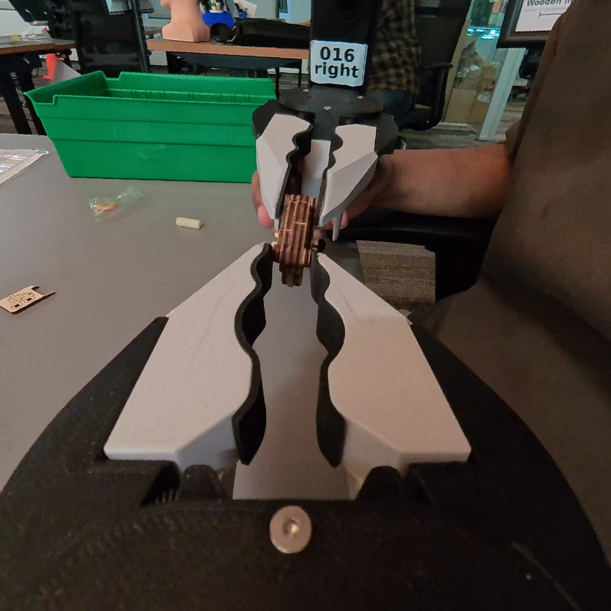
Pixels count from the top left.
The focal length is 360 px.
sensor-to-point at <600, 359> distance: 17.6cm
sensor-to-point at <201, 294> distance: 10.2cm
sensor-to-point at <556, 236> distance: 19.4cm
